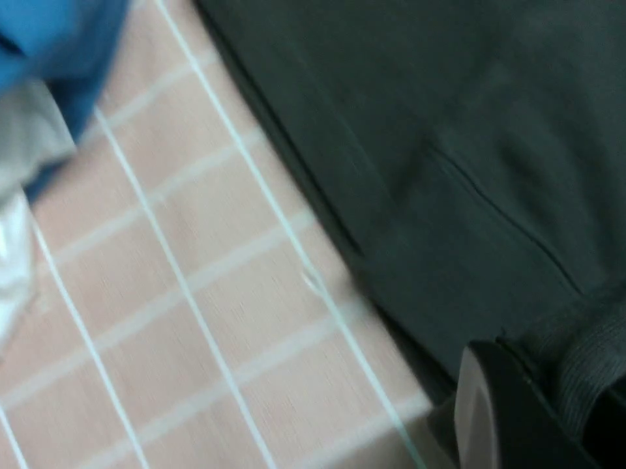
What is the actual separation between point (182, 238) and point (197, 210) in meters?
0.01

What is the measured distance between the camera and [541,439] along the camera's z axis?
0.285 feet

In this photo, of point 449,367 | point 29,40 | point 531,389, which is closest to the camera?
point 531,389

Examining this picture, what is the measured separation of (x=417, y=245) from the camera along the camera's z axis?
223 millimetres

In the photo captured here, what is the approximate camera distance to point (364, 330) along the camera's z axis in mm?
222

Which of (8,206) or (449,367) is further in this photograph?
(8,206)

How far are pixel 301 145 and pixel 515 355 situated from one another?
0.471ft

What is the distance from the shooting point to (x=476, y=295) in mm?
218

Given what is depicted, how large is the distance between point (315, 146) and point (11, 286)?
13.7 centimetres

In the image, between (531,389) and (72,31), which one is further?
(72,31)

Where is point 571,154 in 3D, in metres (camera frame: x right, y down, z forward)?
(0.094, -0.029, 0.220)

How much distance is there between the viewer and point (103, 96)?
25.3cm

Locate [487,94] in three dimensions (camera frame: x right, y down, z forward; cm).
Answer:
(6.6, -5.3, 22.7)

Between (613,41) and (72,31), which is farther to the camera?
(613,41)

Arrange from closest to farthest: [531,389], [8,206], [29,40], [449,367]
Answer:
1. [531,389]
2. [29,40]
3. [449,367]
4. [8,206]

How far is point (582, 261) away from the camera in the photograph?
0.21m

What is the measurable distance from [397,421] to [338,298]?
0.05 metres

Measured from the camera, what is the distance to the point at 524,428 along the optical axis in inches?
3.50

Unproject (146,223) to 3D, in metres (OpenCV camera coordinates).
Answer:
(-0.069, -0.004, 0.241)

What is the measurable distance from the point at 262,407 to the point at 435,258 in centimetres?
8.6

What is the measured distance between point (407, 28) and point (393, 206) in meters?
0.07

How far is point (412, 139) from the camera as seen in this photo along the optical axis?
0.752 feet

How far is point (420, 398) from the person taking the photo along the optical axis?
0.706 ft
